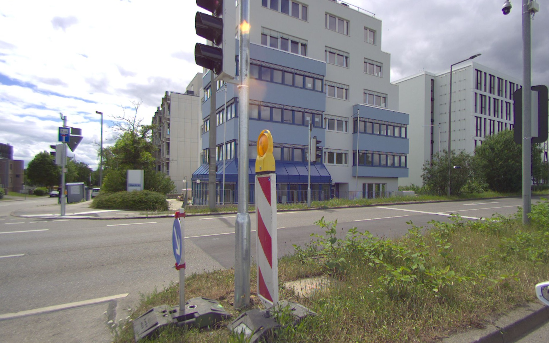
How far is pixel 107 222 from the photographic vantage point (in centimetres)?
968

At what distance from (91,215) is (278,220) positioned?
7.61 m

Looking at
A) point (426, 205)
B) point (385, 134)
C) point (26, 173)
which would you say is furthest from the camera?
point (26, 173)

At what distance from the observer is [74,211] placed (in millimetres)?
13261

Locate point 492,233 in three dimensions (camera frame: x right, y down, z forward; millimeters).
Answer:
(4288, 1154, 5588)

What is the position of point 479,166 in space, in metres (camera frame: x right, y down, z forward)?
(18.95, -0.64, 26.32)

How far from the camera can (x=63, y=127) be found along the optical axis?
12.6 meters

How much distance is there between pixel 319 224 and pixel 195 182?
25.9 m

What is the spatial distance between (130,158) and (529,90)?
2014 cm

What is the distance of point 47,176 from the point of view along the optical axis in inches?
2975

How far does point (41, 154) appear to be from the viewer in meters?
74.1

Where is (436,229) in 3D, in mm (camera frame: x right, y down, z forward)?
(3180, 1070, 5590)

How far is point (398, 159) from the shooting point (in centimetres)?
3616

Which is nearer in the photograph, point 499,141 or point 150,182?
point 150,182

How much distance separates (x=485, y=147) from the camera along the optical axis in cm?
2645

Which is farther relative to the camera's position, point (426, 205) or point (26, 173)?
point (26, 173)

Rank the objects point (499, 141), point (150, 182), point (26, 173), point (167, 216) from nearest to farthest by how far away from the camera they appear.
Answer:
point (167, 216) < point (150, 182) < point (499, 141) < point (26, 173)

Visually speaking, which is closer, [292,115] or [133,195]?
[133,195]

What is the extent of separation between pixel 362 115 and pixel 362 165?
5672 mm

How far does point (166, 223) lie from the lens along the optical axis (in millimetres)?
9038

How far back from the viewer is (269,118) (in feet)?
88.7

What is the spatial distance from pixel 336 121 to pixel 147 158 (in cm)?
2310

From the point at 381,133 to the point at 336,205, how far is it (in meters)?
22.9
